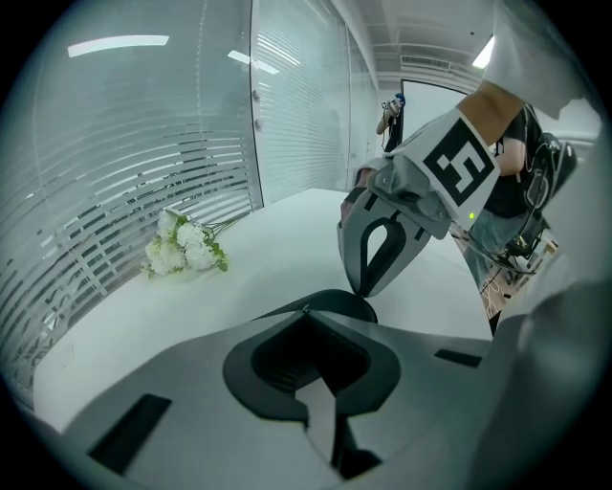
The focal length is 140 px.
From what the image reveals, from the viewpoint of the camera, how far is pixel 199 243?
0.19 m

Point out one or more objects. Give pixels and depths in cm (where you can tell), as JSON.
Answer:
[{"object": "white flowers", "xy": [182, 243], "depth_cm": 17.2}, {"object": "glasses case", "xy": [338, 300]}]

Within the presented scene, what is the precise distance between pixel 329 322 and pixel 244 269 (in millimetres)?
184

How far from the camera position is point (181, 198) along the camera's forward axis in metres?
0.27

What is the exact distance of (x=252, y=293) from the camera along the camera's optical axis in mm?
189

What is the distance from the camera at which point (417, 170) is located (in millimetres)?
86

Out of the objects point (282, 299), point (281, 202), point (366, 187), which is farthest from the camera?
point (281, 202)

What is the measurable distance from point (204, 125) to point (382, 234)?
1.663ft

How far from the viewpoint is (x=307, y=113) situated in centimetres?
52.5

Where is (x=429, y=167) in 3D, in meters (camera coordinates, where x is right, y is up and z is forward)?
(0.092, 0.058, 0.080)

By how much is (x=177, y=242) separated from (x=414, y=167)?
0.29m

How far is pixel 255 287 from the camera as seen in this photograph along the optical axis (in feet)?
0.65

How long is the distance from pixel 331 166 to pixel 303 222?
2.351 feet

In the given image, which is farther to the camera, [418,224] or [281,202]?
[281,202]

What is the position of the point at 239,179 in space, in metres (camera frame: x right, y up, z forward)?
(-0.197, 0.193, 0.386)

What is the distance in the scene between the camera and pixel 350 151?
44.42 inches

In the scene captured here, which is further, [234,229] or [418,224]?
[234,229]

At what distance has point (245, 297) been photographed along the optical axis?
18.3cm
